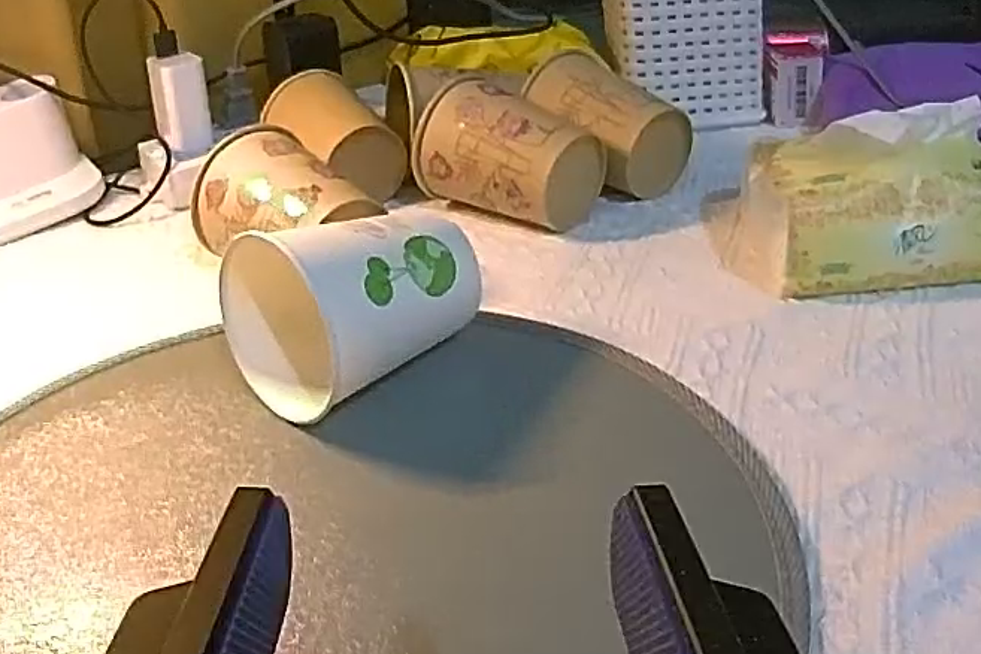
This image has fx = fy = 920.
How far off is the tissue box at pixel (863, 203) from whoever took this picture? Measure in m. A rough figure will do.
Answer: 0.36 m
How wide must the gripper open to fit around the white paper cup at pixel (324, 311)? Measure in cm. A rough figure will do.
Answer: 6 cm
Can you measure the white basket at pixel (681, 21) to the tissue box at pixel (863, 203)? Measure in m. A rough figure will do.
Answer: 0.23 m
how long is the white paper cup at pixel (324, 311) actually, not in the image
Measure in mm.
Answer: 102 mm
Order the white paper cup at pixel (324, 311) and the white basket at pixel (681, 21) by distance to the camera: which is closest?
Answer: The white paper cup
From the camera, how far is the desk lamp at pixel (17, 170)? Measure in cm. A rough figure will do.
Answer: 55 cm
